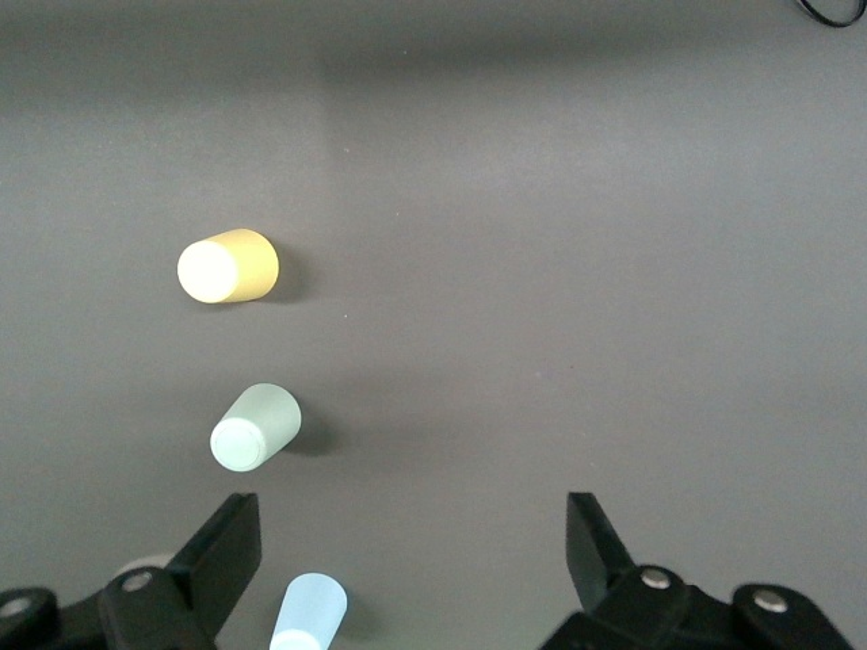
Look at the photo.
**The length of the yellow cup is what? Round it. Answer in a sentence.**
My estimate is 4 inches.

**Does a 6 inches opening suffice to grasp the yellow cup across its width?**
Yes.

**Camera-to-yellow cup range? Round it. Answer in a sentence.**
I'd say 19 inches.

